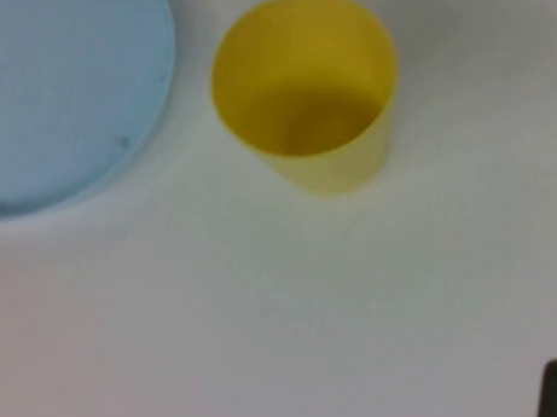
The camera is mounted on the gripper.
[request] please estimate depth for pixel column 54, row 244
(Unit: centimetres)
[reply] about 39.0 cm
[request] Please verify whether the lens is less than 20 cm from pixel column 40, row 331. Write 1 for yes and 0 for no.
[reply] 0
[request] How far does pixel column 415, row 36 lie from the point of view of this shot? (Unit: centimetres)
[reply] about 37.9 cm
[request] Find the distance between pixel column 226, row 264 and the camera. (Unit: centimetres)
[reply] about 36.7 cm
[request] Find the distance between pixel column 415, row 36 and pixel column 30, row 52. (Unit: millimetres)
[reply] about 217 mm
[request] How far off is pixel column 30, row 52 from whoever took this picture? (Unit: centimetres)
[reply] about 42.3 cm
